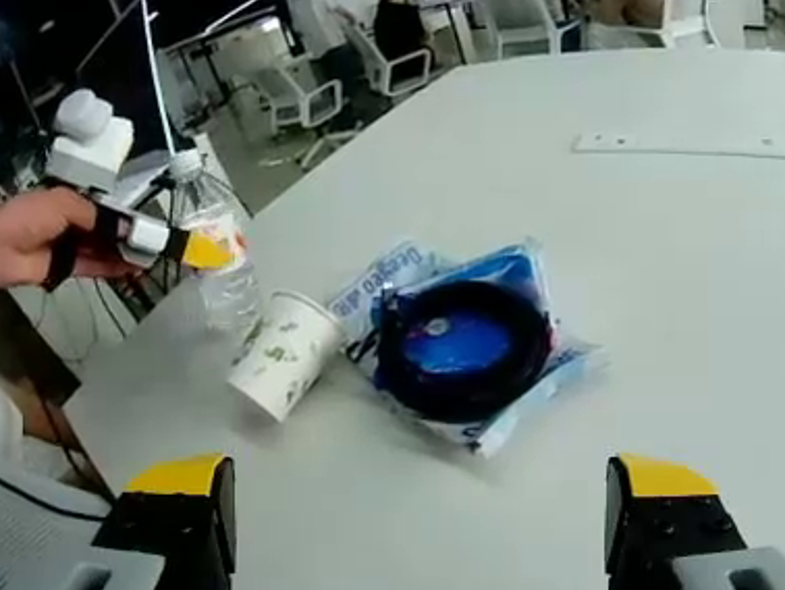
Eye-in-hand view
the paper cup broader than 3.7 cm yes
What depth does the camera see the paper cup at? Report lengths in centimetres. 29
Quick one: depth of the bottle at (x=206, y=206)? Report lengths in centimetres. 35
